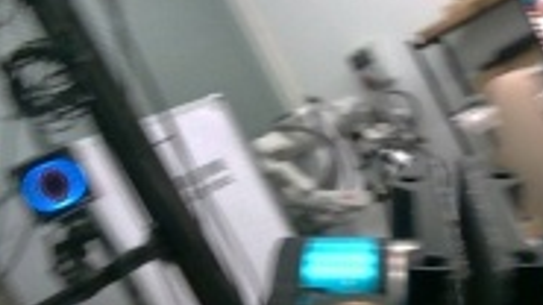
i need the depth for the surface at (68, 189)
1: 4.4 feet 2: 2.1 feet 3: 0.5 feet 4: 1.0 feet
1

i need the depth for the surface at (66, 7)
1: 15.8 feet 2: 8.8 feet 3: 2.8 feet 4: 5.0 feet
4

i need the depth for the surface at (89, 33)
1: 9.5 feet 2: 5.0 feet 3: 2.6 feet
2

